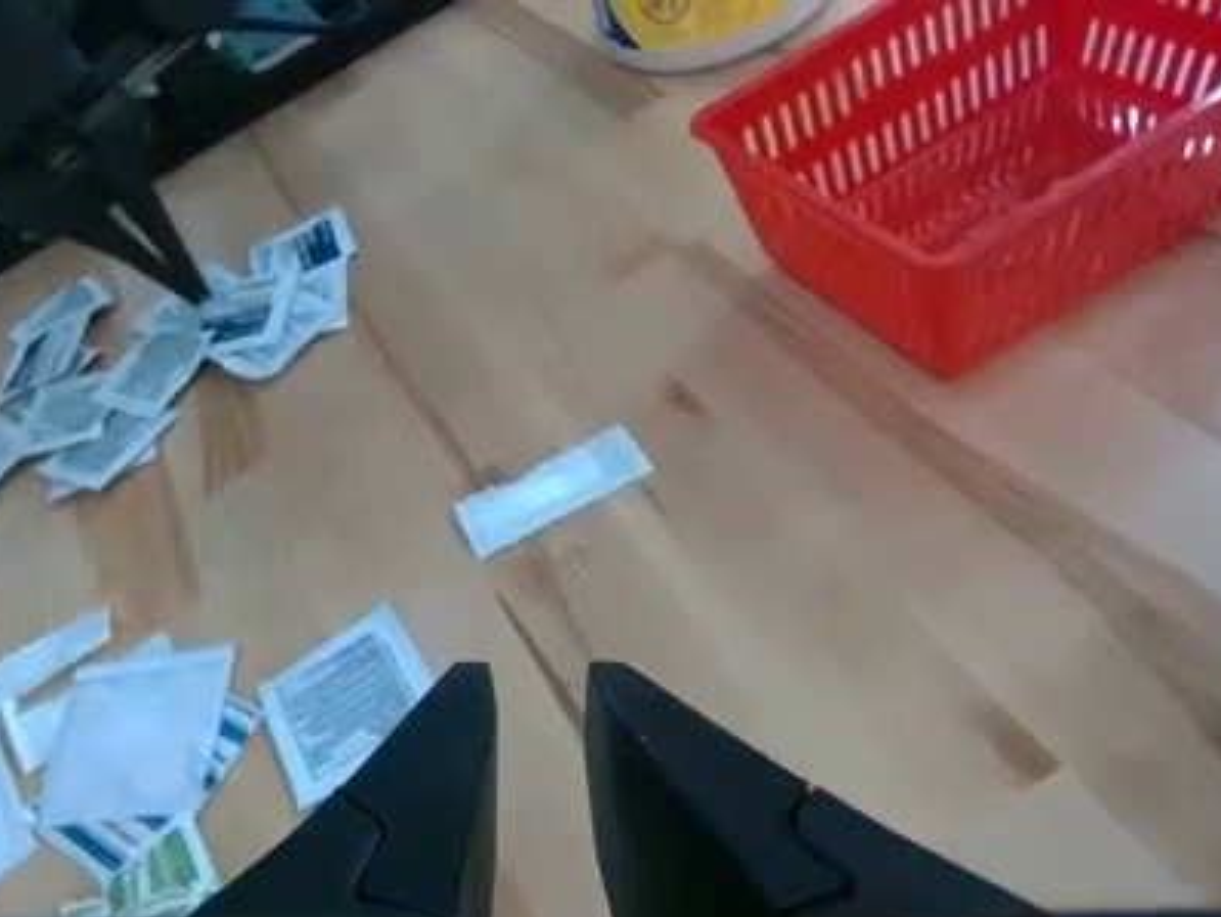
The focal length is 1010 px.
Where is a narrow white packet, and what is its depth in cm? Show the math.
Location: (602, 464)
Opposite edges: (464, 533), (637, 447)
Span in pixels = √((637 - 464)² + (533 - 447)²) = 193 px
Actual span ≈ 6.1 cm
Depth = focal length × actual span / span in pixels = 1010 × 6.1 / 193 = 31.9 cm
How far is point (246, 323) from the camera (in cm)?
43.9
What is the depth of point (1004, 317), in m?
0.274
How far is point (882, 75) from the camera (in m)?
0.323
